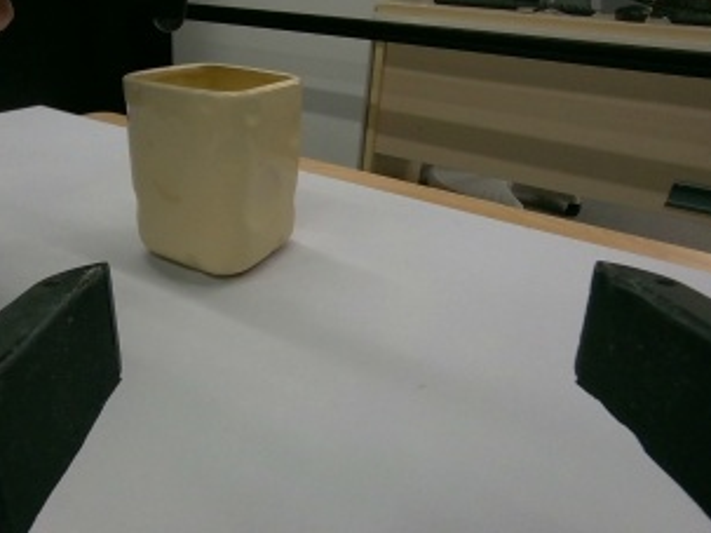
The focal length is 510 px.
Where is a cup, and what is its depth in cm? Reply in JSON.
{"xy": [212, 113], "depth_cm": 25.7}
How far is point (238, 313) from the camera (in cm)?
28.0
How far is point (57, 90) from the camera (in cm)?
120.4
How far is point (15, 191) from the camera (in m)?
0.414
